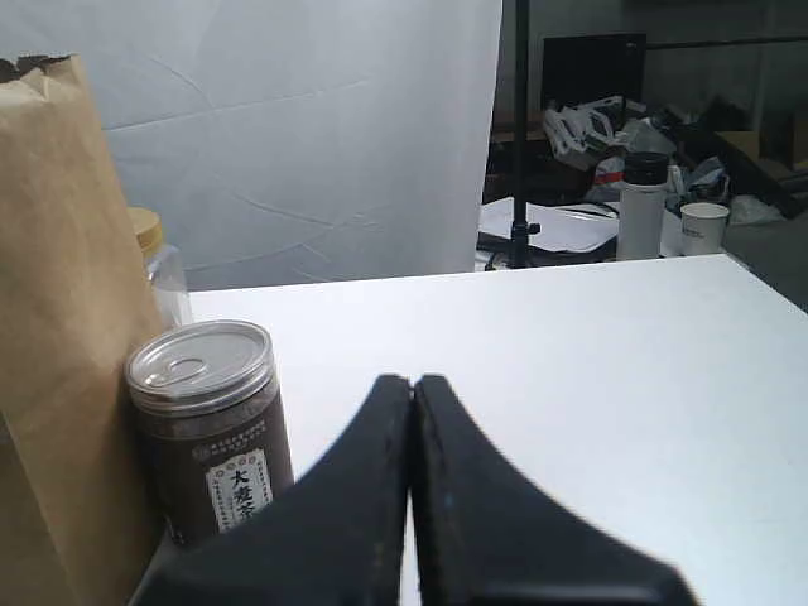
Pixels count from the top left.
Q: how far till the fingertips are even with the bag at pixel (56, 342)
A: 0.139 metres.
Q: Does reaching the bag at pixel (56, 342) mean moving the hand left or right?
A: Left.
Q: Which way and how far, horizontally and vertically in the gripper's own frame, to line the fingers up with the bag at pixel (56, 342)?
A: Left: 0.146 metres, then down: 0.045 metres.
